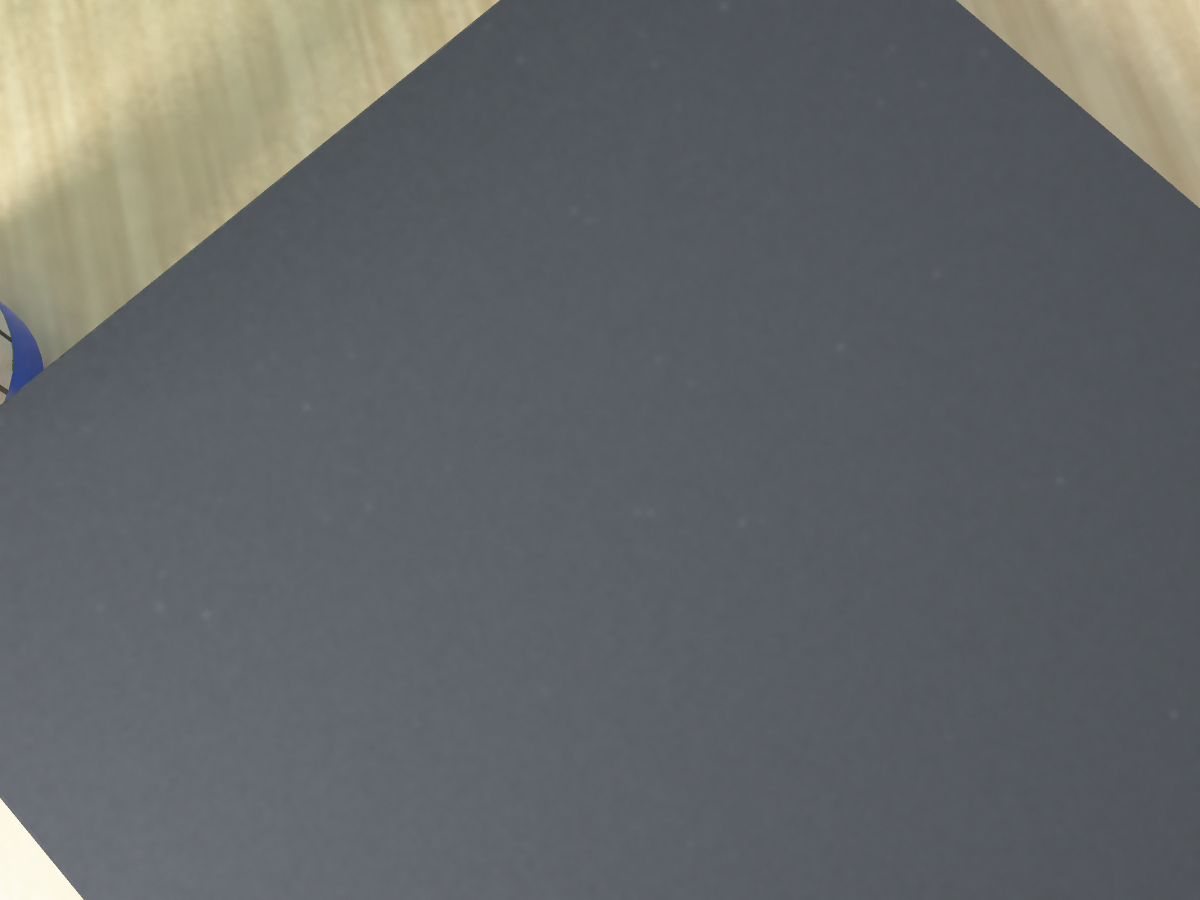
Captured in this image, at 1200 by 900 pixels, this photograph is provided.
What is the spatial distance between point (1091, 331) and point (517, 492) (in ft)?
0.335

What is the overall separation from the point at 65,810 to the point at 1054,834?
15.1cm

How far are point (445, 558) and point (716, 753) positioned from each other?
53 mm

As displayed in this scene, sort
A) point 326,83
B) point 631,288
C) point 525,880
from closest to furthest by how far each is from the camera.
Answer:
point 525,880 < point 631,288 < point 326,83

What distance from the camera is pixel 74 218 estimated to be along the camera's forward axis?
26.4cm

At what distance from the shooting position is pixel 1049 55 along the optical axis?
0.922ft

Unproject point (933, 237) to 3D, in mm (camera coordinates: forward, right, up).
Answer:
(206, 58, 37)

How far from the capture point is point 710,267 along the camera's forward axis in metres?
0.203

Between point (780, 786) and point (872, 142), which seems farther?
point (872, 142)

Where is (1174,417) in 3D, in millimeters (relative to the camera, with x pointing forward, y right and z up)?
(199, 97, 5)

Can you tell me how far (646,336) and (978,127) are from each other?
0.073m

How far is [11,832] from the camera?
23.1 cm

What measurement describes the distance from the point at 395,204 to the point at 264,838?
4.18 inches

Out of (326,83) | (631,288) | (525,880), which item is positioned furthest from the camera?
(326,83)

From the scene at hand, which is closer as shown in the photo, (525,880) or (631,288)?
(525,880)

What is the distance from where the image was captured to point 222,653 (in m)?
0.185

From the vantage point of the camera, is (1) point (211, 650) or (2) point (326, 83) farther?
(2) point (326, 83)

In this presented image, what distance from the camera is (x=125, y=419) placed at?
194mm

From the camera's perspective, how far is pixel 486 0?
281 millimetres

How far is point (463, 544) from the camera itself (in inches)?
7.48

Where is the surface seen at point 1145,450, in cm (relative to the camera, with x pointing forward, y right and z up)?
(19.7, 9.1, 0.0)

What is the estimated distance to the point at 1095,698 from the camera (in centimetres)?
18.6
